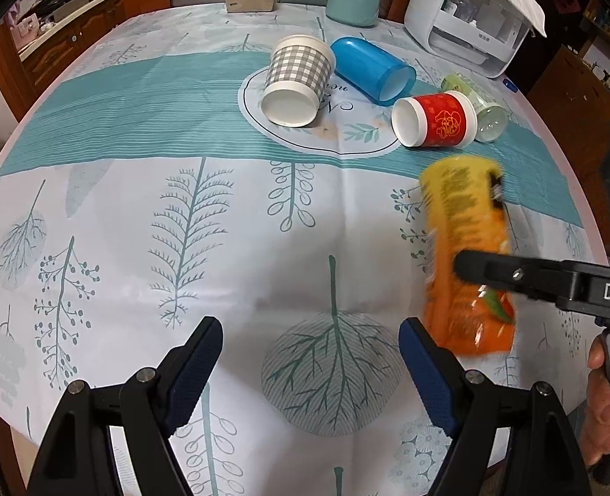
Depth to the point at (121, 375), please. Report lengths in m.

The point at (121, 375) appears at a camera distance of 0.138 meters.

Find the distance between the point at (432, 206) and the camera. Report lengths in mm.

Relative to the camera, the point at (432, 206) sits at a depth of 164 millimeters.

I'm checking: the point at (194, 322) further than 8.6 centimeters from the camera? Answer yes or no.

yes

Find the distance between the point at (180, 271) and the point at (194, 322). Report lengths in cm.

The real-world distance between the point at (180, 271) and the point at (194, 322) is approximately 3.7 centimeters.

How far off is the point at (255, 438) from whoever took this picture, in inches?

The estimated depth of the point at (255, 438) from the camera is 5.4 inches.

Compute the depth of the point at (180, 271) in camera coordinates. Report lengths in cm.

Along the camera's viewing axis, the point at (180, 271) is 17.5 centimeters out.

